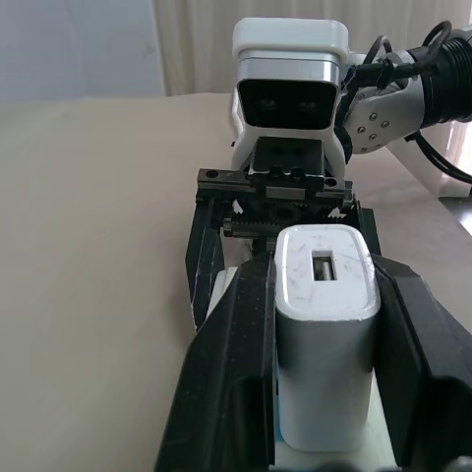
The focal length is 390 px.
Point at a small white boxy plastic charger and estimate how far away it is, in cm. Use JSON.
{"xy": [327, 300], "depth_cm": 7.8}
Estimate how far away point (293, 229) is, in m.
0.097
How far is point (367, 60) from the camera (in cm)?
24.8
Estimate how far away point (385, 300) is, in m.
0.079
